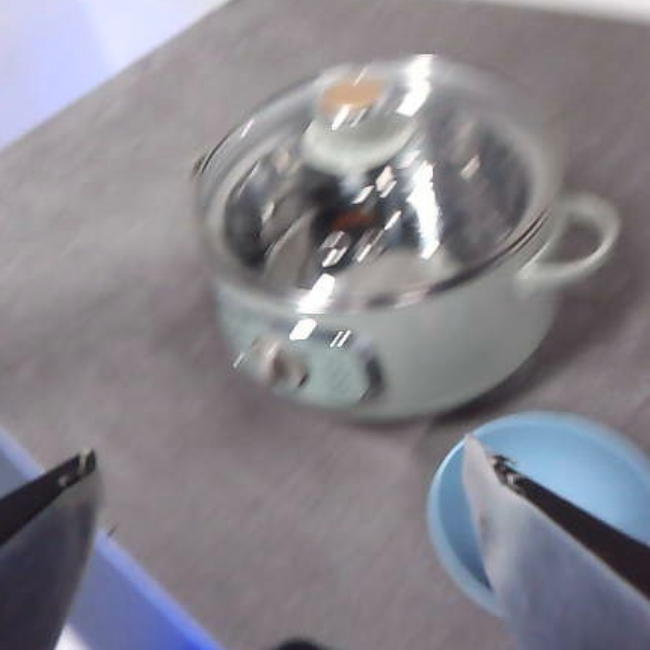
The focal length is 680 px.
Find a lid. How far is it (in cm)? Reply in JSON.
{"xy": [374, 187], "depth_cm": 52.8}
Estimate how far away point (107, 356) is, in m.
0.582
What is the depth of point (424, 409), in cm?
44.0
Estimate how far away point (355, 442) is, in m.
0.474
